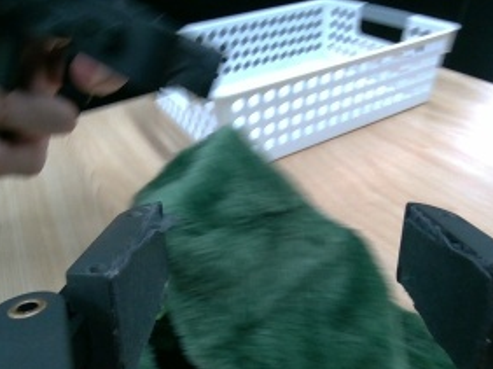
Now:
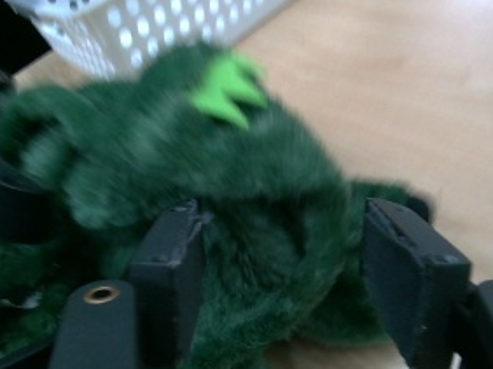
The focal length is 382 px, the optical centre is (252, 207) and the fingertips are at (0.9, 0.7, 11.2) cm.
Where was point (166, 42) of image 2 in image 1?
[266, 132]
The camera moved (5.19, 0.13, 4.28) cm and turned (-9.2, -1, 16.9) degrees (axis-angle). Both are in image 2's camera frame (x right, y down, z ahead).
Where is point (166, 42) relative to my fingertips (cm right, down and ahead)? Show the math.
Same point in image 1: (266, 132)
Lens distortion: small
With the camera's turn undone = (266, 132) rotated by (9.2, 1, -16.9) degrees = (241, 65)
Shift in x = 241 - 166 = 75 px
Pixels from centre = 241 - 252 = -11 px
Depth = (focal length * move right - pixels from centre * move ahead) / shift = (382 * 5.19 - (-11) * 4.28) / 75 = (1982.58 - (-47.08)) / 75 = 2029.66 / 75 = 27.1 cm
Right of the camera = (x - centre x) * depth / focal length = (166 - 252) * 27.1 / 382 = -6.1 cm
Down from the camera = (y - centre y) * depth / focal length = (42 - 207) * 27.1 / 382 = -11.7 cm
From the fingertips = (right, down, depth) - fingertips = (-6.1, -11.7, 27.1) - (0.9, 0.7, 11.2) = (-7.0, -12.4, 15.9) cm
Would the fingertips close on that exact spot? no
